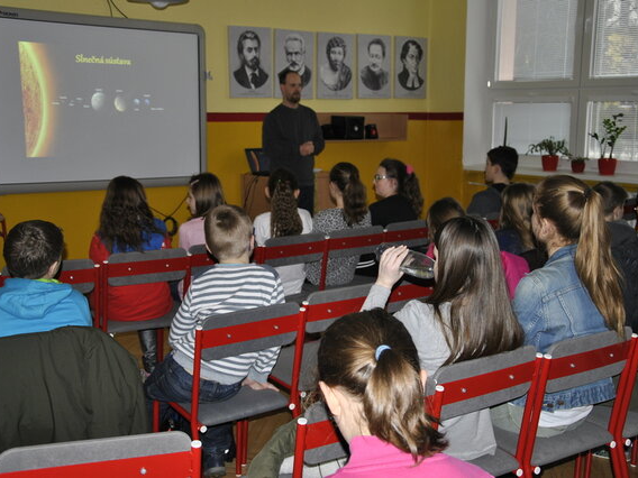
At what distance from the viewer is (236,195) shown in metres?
6.48

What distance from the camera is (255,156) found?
247 inches

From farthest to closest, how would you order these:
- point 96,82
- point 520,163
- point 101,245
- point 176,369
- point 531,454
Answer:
1. point 520,163
2. point 96,82
3. point 101,245
4. point 176,369
5. point 531,454

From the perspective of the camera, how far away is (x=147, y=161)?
6019mm

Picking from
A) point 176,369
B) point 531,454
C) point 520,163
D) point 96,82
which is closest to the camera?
point 531,454

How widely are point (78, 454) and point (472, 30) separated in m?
6.72

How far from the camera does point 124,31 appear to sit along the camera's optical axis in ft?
18.6

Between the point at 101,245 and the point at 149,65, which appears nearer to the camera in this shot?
the point at 101,245

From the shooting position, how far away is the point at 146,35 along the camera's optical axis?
579cm

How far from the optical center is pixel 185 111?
240 inches

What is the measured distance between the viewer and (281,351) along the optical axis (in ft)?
9.65

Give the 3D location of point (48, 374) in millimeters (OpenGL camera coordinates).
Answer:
(-684, -343, -1729)

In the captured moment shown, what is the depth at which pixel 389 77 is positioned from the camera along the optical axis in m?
7.18

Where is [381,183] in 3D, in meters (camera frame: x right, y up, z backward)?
(0.39, 0.35, -4.30)

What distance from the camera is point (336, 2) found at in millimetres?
6734

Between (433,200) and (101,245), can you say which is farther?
(433,200)

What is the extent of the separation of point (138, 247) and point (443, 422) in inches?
79.4

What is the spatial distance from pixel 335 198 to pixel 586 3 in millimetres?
3868

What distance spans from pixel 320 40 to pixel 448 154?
1.93 m

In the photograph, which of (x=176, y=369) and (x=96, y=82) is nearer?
(x=176, y=369)

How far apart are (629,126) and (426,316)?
17.2 ft

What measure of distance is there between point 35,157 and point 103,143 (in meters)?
0.57

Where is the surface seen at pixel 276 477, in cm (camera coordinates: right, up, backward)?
(-11, -60, -172)
